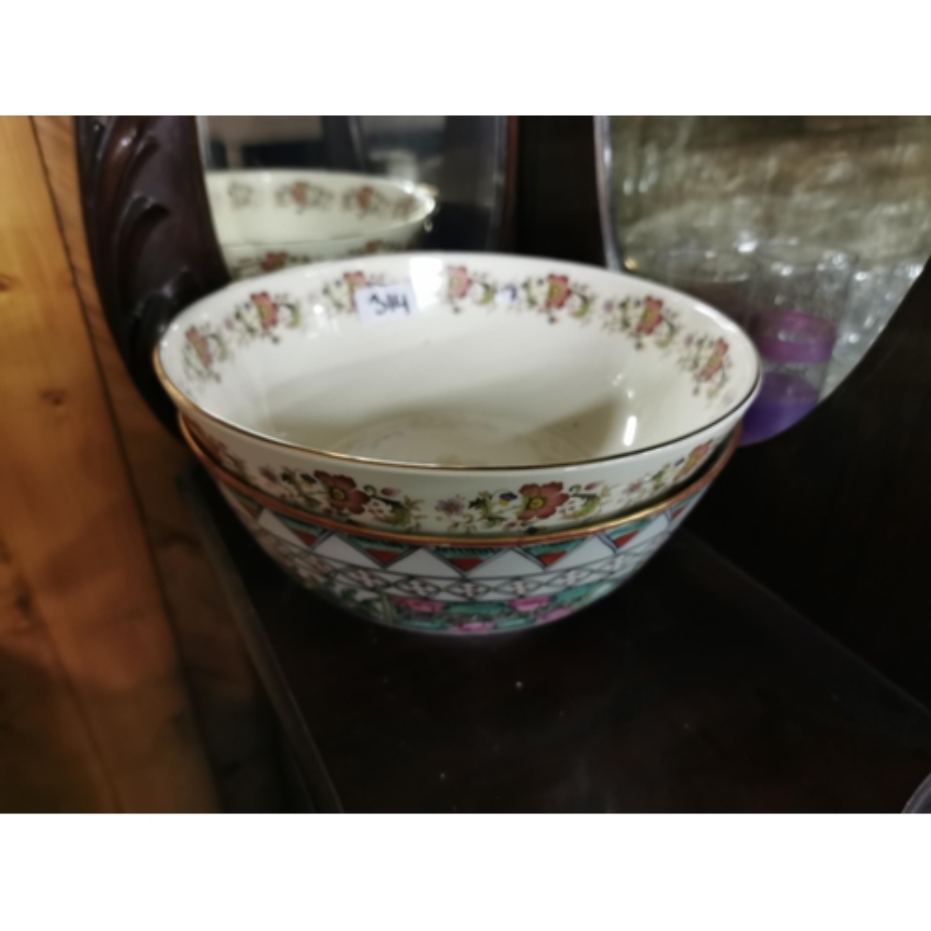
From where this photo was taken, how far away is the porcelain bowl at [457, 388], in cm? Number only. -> 53.3
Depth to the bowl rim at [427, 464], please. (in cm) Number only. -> 37.9
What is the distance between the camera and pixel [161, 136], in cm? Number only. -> 46.5
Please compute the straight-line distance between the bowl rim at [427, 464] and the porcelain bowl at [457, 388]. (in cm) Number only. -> 15.9
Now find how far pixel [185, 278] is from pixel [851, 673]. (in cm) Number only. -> 34.0
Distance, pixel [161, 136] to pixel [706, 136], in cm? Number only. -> 24.2
